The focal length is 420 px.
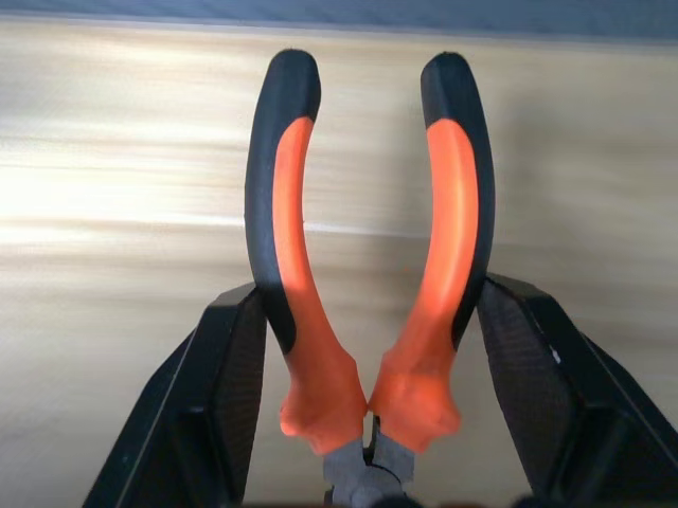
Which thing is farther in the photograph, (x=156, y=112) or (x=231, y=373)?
(x=156, y=112)

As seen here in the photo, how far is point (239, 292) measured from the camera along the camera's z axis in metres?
0.087

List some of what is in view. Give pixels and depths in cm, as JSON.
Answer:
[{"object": "pliers", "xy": [449, 233], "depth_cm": 8.8}]

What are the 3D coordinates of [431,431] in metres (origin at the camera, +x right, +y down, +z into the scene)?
(0.021, 0.038, 0.088)

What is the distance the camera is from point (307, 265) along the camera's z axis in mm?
89

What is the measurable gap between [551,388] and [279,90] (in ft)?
0.253

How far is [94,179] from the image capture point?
0.187 meters

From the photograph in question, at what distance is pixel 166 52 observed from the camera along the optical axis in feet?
0.675

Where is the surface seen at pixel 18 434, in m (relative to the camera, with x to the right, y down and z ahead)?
(-0.115, 0.066, 0.151)

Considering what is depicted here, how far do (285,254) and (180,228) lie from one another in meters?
0.109

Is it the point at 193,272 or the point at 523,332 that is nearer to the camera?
the point at 523,332

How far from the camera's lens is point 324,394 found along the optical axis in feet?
0.288

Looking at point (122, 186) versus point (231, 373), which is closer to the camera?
point (231, 373)

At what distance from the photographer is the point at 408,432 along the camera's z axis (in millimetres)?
88

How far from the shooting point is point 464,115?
0.088m

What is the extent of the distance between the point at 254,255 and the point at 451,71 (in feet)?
0.194

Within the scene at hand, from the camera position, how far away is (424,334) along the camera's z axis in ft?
0.285

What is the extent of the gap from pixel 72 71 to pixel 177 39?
54 millimetres
